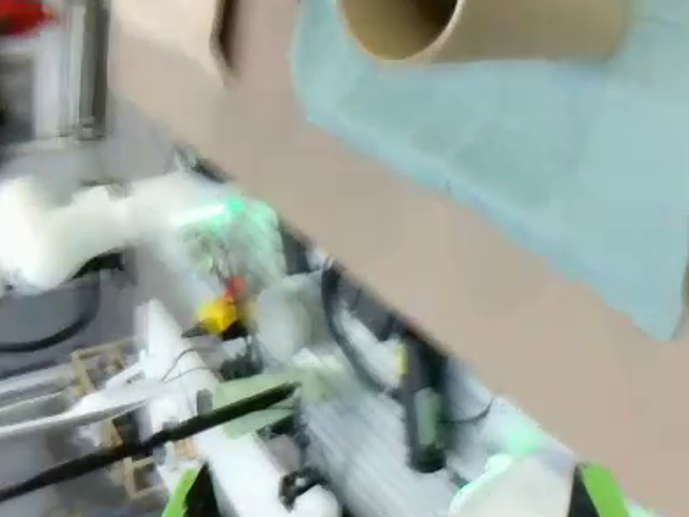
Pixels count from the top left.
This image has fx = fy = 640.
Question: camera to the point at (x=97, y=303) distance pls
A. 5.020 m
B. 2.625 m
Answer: A

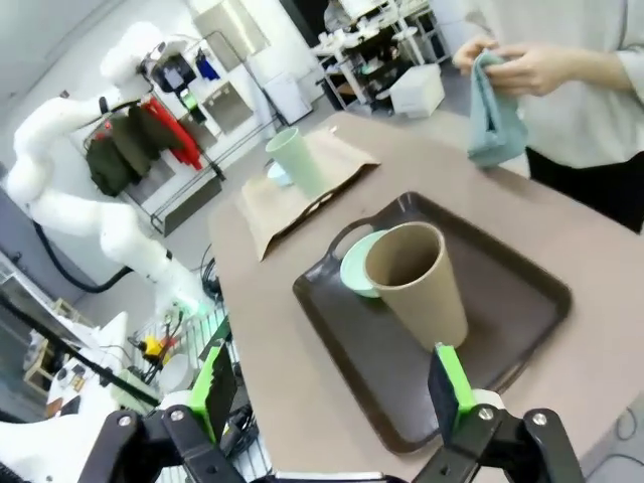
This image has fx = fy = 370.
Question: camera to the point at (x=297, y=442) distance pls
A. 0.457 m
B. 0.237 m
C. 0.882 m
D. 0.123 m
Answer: A

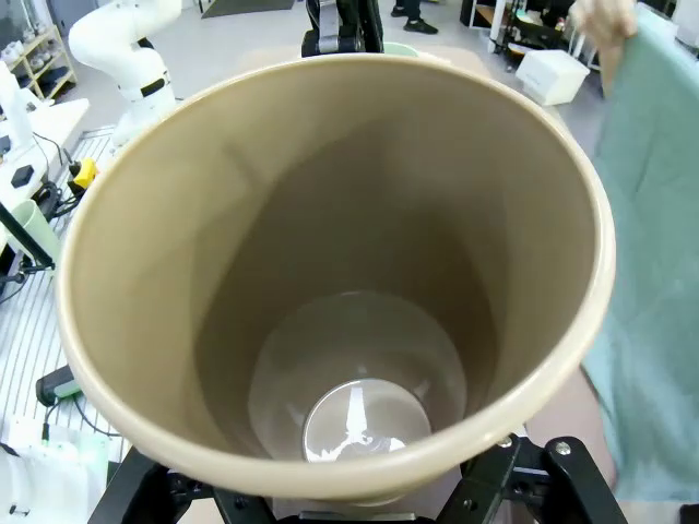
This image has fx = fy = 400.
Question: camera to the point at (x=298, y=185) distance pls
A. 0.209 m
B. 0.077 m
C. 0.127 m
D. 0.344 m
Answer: C

